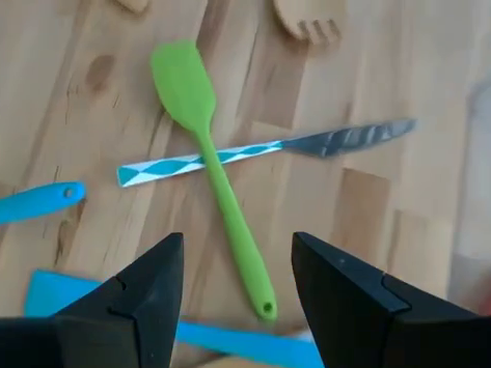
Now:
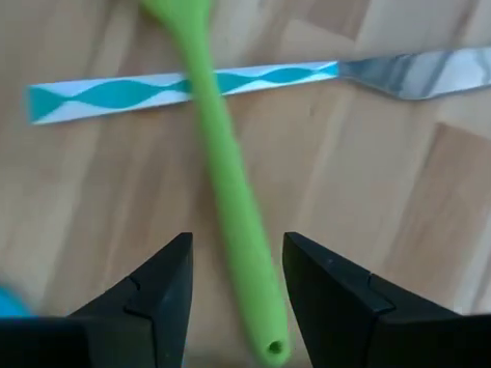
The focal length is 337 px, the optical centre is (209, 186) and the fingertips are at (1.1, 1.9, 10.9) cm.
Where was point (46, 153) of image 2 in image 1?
[126, 203]
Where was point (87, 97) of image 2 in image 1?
[150, 170]
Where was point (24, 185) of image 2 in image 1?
[114, 222]
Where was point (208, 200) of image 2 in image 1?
[218, 223]
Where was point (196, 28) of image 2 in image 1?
[205, 129]
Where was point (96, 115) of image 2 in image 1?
[153, 179]
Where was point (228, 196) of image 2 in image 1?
[230, 219]
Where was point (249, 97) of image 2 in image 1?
[236, 164]
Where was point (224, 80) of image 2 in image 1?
[222, 155]
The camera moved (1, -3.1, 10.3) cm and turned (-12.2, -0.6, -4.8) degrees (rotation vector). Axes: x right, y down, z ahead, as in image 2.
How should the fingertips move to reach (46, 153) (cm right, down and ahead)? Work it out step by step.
Match in image 1: (126, 203)
Lens distortion: small
Without the rotation = (126, 203) rotated by (12.2, 0.6, 4.8) degrees = (130, 124)
Disparity in x = 130 - 46 = 84 px
Pixels from centre = 130 - 209 = -79 px
Depth = (focal length · move right - pixels from centre · move ahead) / disparity = (337 · 1 - (-79) · 10.3) / 84 = (337 - (-813.7)) / 84 = 1150.7 / 84 = 13.7 cm
Right of the camera = (x - centre x) · depth / focal length = (46 - 209) · 13.7 / 337 = -6.6 cm
Down from the camera = (y - centre y) · depth / focal length = (153 - 186) · 13.7 / 337 = -1.3 cm
From the fingertips = (right, down, depth) - fingertips = (-6.6, -1.3, 13.7) - (1.1, 1.9, 10.9) = (-7.7, -3.2, 2.8) cm
Between the fingers? no
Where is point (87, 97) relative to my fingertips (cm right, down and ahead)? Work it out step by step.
Match in image 1: (150, 170)
Lens distortion: small
Without the rotation = (150, 170) rotated by (12.2, 0.6, 4.8) degrees = (156, 91)
Disparity in x = 156 - 87 = 69 px
Pixels from centre = 156 - 209 = -53 px
Depth = (focal length · move right - pixels from centre · move ahead) / disparity = (337 · 1 - (-53) · 10.3) / 69 = (337 - (-545.9)) / 69 = 882.9 / 69 = 12.8 cm
Right of the camera = (x - centre x) · depth / focal length = (87 - 209) · 12.8 / 337 = -4.6 cm
Down from the camera = (y - centre y) · depth / focal length = (97 - 186) · 12.8 / 337 = -3.4 cm
From the fingertips = (right, down, depth) - fingertips = (-4.6, -3.4, 12.8) - (1.1, 1.9, 10.9) = (-5.7, -5.3, 1.9) cm
Between the fingers? no
